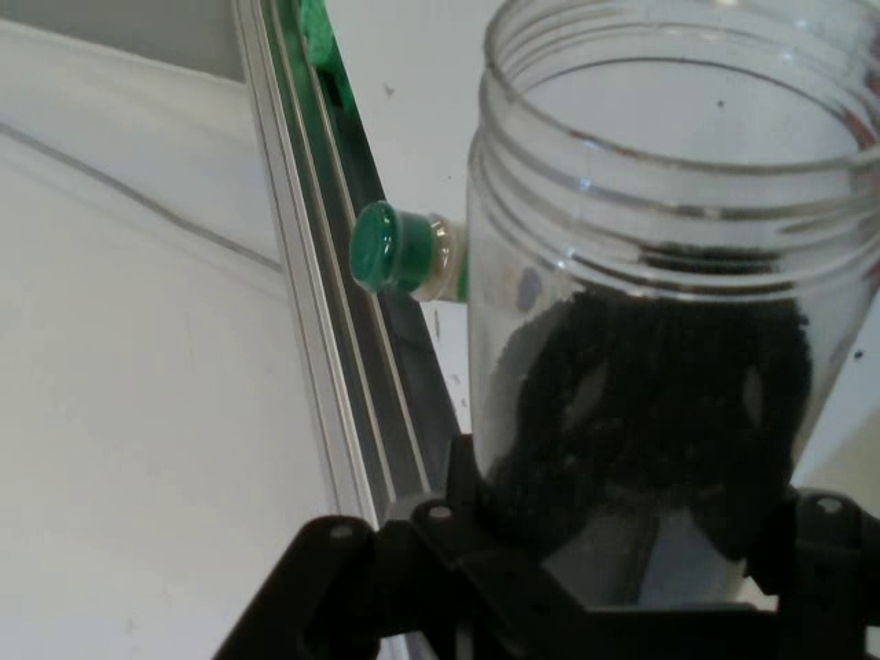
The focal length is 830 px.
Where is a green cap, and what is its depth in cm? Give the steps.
Position in the image: (392, 241)
Opposite edges: (391, 206), (391, 286)
Size in the image = 286 - 206 = 80 px
Actual size ≈ 3.3 cm
Depth = focal length · actual size / size in the image = 830 · 3.3 / 80 = 34.2 cm
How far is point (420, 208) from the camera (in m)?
0.522
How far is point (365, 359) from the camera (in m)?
0.626
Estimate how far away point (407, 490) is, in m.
0.566
